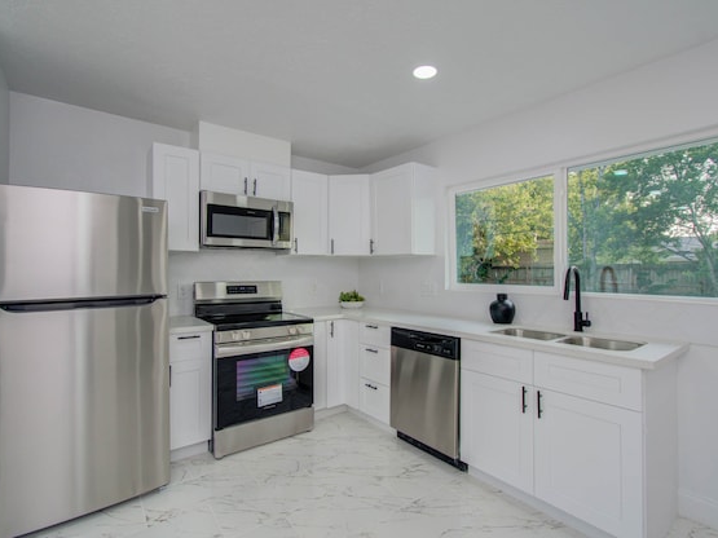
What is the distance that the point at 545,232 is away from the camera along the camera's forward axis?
2.86m

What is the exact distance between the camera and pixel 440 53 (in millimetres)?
2124

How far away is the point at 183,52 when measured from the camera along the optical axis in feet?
6.93

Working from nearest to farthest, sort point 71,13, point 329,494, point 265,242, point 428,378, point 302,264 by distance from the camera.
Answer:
point 71,13 → point 329,494 → point 428,378 → point 265,242 → point 302,264

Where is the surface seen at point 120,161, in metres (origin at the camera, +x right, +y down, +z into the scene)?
(-1.83, -0.83, 2.96)

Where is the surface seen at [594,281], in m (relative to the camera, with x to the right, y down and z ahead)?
(1.56, 0.08, 2.56)

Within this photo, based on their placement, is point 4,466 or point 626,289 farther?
point 626,289

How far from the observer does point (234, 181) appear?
10.4 ft

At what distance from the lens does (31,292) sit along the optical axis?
6.14 ft

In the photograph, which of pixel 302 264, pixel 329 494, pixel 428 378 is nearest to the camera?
pixel 329 494

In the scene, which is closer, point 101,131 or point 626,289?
point 626,289

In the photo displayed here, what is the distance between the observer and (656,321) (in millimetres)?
2209

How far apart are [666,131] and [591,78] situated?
54cm

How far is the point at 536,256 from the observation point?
289 centimetres

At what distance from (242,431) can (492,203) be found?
2624 mm

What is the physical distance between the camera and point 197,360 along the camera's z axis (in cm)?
269

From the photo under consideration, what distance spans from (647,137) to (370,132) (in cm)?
197

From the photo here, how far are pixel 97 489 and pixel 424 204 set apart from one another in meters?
3.00

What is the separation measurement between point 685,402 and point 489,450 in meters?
1.08

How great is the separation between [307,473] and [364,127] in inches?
104

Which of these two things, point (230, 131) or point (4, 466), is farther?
point (230, 131)

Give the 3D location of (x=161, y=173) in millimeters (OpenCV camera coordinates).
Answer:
(-1451, -697, 2817)

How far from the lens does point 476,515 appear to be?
2.09 m
